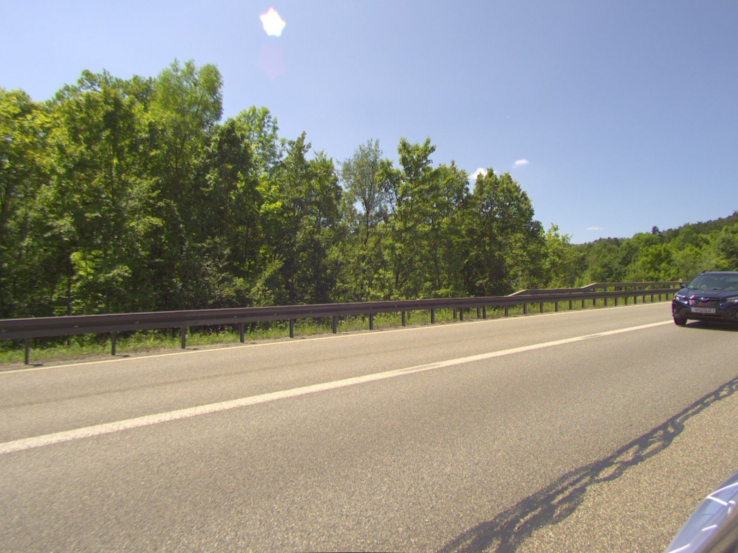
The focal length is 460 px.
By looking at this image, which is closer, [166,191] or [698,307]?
[698,307]

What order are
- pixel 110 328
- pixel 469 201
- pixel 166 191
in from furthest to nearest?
1. pixel 469 201
2. pixel 166 191
3. pixel 110 328

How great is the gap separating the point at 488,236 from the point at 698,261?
1942 inches

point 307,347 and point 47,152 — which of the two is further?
point 47,152

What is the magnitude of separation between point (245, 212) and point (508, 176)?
17.7 m

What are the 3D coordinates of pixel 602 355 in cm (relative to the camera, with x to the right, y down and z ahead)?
(438, 142, 877)

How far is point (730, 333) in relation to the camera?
12127 millimetres

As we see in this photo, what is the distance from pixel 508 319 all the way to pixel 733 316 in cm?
603

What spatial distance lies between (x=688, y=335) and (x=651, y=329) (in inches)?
54.9

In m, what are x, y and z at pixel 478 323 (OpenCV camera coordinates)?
(3.32, 1.38, 14.06)

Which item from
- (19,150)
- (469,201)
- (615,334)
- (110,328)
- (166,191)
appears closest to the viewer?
(110,328)

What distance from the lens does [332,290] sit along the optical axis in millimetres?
25026

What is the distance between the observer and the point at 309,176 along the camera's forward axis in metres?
23.9

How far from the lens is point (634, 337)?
36.9 ft

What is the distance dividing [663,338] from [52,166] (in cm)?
1773

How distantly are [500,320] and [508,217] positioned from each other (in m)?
16.6

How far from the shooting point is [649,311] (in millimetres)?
19442

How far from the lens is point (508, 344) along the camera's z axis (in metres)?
9.89

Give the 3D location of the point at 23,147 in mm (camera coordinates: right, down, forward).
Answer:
(-11787, -4236, 15178)

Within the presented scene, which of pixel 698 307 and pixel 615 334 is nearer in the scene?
pixel 615 334

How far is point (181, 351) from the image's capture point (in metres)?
8.58

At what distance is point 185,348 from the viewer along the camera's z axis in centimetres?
940

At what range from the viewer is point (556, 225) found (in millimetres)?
37248
